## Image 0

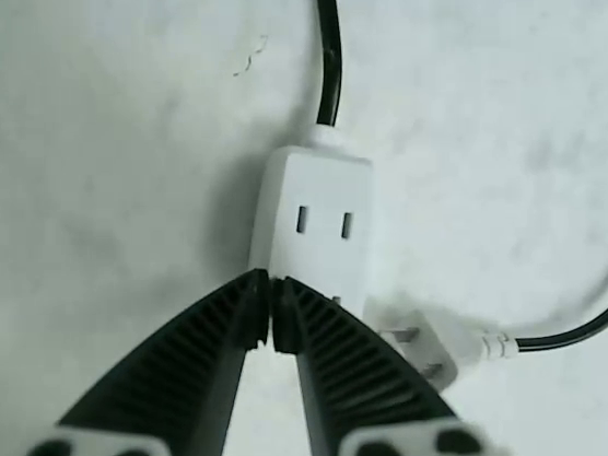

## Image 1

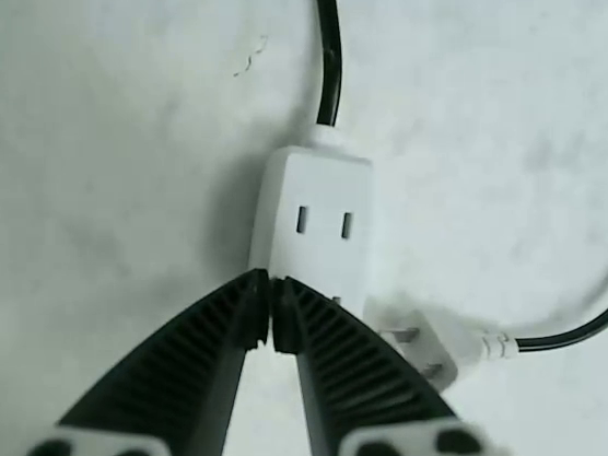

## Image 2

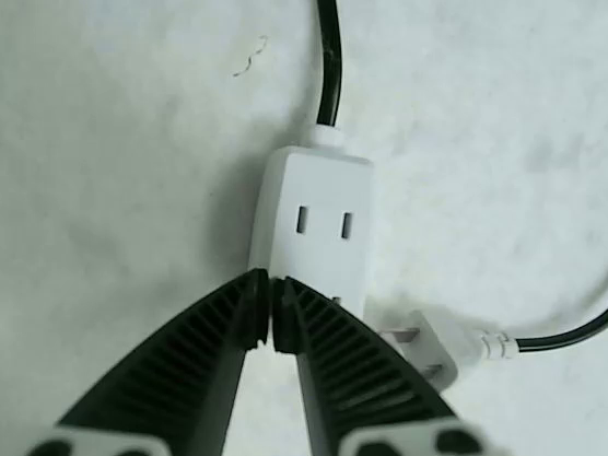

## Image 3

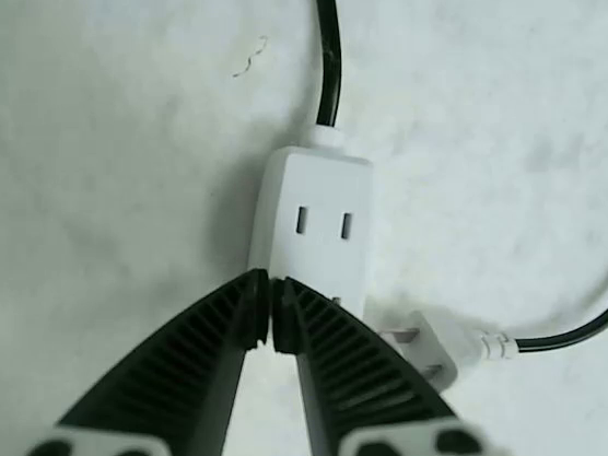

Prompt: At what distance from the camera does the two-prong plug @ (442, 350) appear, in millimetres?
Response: Approx. 170 mm

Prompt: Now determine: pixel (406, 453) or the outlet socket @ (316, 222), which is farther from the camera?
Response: The outlet socket @ (316, 222)

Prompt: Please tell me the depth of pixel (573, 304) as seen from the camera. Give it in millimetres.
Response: Approx. 207 mm

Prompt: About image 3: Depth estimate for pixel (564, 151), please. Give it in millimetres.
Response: Approx. 195 mm

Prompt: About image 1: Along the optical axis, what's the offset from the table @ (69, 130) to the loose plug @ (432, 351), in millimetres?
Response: Approx. 37 mm

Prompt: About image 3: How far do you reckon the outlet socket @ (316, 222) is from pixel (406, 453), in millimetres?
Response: Approx. 81 mm

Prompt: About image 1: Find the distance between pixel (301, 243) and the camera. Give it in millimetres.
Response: Approx. 150 mm

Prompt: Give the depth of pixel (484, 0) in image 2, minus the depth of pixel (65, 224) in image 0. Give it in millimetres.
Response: 40 mm

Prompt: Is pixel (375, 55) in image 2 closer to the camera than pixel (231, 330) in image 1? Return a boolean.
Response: False

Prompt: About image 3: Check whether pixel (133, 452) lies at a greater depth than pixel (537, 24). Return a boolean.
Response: False

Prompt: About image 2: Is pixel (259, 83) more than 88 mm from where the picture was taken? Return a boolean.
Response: True

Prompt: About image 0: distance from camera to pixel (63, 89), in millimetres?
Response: Approx. 136 mm

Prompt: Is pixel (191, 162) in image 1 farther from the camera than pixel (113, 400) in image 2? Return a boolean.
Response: True

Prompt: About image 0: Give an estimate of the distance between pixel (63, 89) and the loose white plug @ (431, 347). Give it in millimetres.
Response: Approx. 142 mm

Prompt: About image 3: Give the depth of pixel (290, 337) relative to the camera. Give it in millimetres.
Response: Approx. 122 mm

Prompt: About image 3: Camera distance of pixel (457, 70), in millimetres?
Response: Approx. 174 mm

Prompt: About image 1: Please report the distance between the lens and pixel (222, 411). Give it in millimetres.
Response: Approx. 107 mm

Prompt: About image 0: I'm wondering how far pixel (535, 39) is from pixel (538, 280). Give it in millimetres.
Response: Approx. 90 mm

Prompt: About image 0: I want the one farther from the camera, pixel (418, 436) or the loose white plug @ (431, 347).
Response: The loose white plug @ (431, 347)

